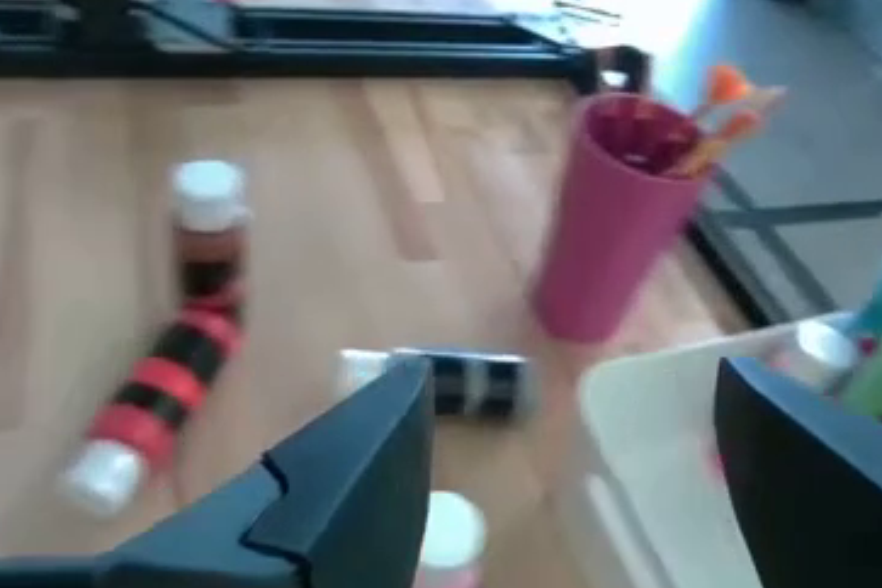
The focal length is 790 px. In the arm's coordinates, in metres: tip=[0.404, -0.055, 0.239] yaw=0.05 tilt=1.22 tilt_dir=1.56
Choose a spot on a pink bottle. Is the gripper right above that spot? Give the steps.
Pink bottle: pixel (443, 547)
Where the gripper would land: below the picture
Gap right in the picture ≈ -0.007 m
Gap up in the picture ≈ 0.059 m
Picture right, in the arm's axes = (cos(yaw), sin(yaw)) = (cos(0.05), sin(0.05)) = (0.999, 0.050)
Picture up, in the arm's axes = (-sin(yaw), cos(yaw)) = (-0.050, 0.999)
Move = gap right × picture right + gap up × picture up = -0.007 × (0.999, 0.050) + 0.059 × (-0.050, 0.999) = (-0.010, 0.059) m
New position = tip + move = (0.404, -0.055) + (-0.010, 0.059) = (0.394, 0.004) m
Length of the move = √((-0.010)² + 0.059²) = 0.060 m
Lined up (within 0.02 m)? 0.060 ≥ 0.02, so no
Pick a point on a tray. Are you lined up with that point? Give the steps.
Tray: pixel (681, 489)
Where the gripper would land: below the picture
Gap right in the picture ≈ 0.120 m
Gap up in the picture ≈ 0.160 m
Picture right, in the arm's axes = (cos(yaw), sin(yaw)) = (cos(0.05), sin(0.05)) = (0.999, 0.050)
Picture up, in the arm's axes = (-sin(yaw), cos(yaw)) = (-0.050, 0.999)
Move = gap right × picture right + gap up × picture up = 0.120 × (0.999, 0.050) + 0.160 × (-0.050, 0.999) = (0.112, 0.166) m
New position = tip + move = (0.404, -0.055) + (0.112, 0.166) = (0.516, 0.111) m
Length of the move = √(0.112² + 0.166²) = 0.200 m
Lined up (within 0.02 m)? 0.200 ≥ 0.02, so no
